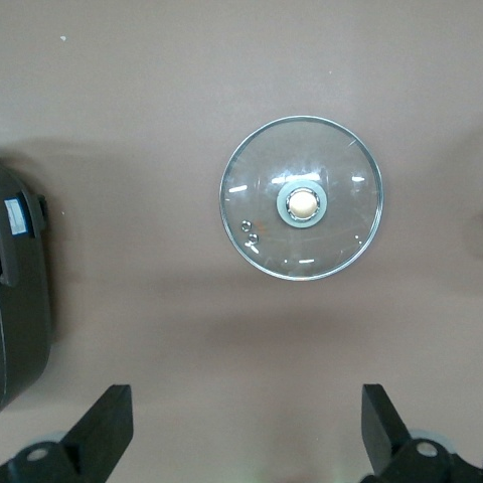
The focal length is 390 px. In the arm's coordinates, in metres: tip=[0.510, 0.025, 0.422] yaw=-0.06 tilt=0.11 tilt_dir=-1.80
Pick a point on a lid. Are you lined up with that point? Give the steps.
Lid: at (302, 197)
Going straight down, the gripper lands at: (271, 230)
Gap right in the image ≈ 0.045 m
Gap up in the image ≈ 0.051 m
Image right, in the arm's axes = (cos(yaw), sin(yaw)) = (cos(-0.06), sin(-0.06)) = (0.998, -0.060)
Image up, in the arm's axes = (-sin(yaw), cos(yaw)) = (0.060, 0.998)
Move = gap right × image right + gap up × image up = 0.045 × (0.998, -0.060) + 0.051 × (0.060, 0.998) = (0.048, 0.048) m
New position = tip + move = (0.510, 0.025) + (0.048, 0.048) = (0.558, 0.073) m
Distance to move = √(0.048² + 0.048²) = 0.068 m
Lined up (within 0.02 m)? 0.068 ≥ 0.02, so no
